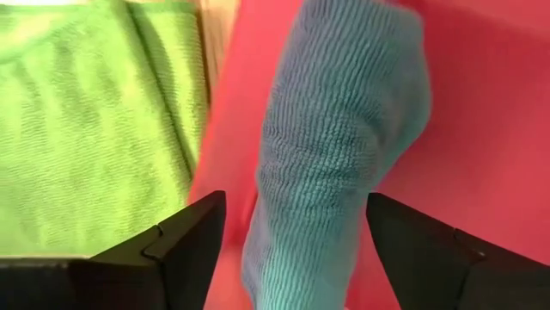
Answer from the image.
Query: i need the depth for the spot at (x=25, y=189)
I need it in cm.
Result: 21.4 cm
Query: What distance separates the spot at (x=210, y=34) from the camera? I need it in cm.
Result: 15.4 cm
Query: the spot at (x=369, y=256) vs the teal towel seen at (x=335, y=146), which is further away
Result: the spot at (x=369, y=256)
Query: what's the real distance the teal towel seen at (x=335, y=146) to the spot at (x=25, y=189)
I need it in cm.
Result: 24.8 cm
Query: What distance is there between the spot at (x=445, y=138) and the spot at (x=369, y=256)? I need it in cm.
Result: 7.7 cm
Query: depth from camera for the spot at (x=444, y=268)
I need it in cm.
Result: 6.6 cm
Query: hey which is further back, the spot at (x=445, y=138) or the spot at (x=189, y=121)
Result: the spot at (x=189, y=121)
